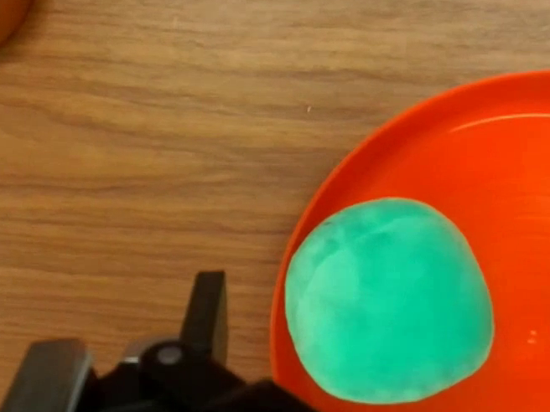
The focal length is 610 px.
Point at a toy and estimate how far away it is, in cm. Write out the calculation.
Position in the image: (391, 301)
Opposite edges: (351, 206), (420, 401)
Size in pixels = sqrt((420 - 351)^2 + (401 - 206)^2) = 207 px
Real size: about 6.9 cm
Distance from the camera = focal length * real size / size in pixels = 610 * 6.9 / 207 = 20.3 cm
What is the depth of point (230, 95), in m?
0.245
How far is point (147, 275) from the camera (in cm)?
25.4
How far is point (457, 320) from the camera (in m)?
0.195
